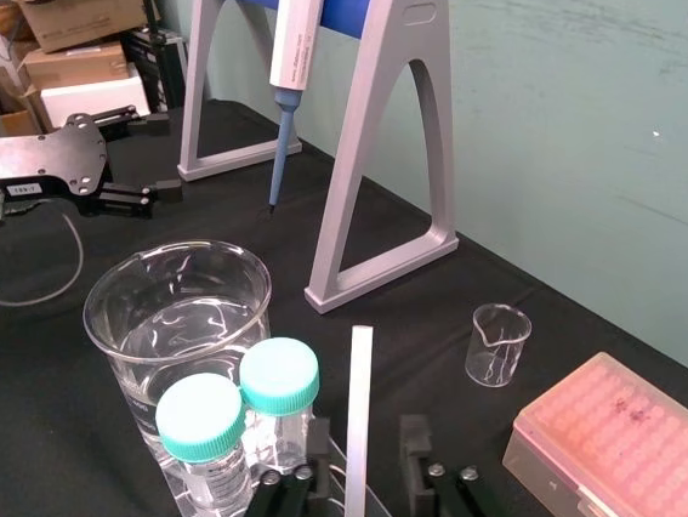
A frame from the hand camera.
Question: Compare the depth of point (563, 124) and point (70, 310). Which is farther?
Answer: point (563, 124)

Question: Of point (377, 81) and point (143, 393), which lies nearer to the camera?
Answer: point (143, 393)

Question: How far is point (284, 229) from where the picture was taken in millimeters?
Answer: 505 mm

